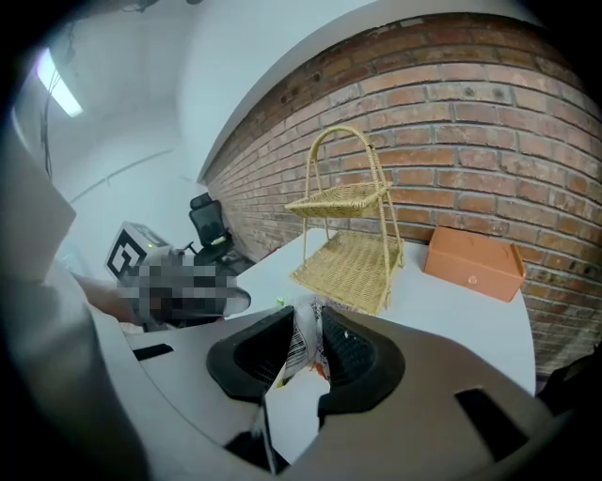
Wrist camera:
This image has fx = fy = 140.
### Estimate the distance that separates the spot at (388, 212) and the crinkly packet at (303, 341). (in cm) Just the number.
47.5

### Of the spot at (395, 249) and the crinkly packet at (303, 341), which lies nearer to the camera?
crinkly packet at (303, 341)

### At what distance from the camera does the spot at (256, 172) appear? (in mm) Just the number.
867

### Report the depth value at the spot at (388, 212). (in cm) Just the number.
44.2

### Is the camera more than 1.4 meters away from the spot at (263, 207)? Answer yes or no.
no

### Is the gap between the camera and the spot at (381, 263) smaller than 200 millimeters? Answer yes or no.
no

